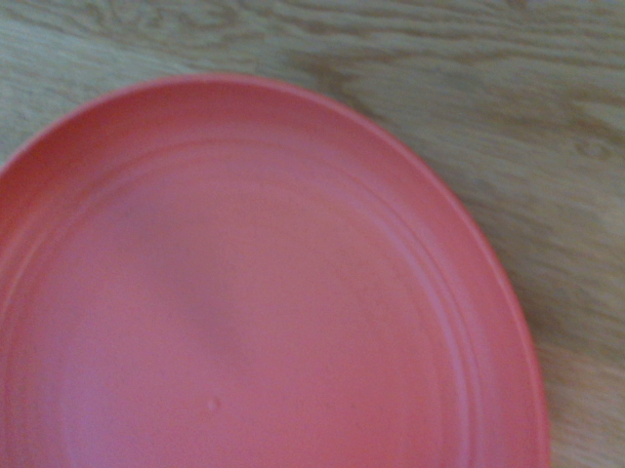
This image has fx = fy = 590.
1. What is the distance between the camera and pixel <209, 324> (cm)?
23.4 cm
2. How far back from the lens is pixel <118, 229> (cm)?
24.4 cm
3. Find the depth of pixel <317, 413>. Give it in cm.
22.1 cm
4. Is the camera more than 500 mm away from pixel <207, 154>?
nope
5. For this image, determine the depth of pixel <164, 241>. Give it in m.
0.241 m
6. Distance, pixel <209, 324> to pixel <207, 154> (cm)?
6.7 cm
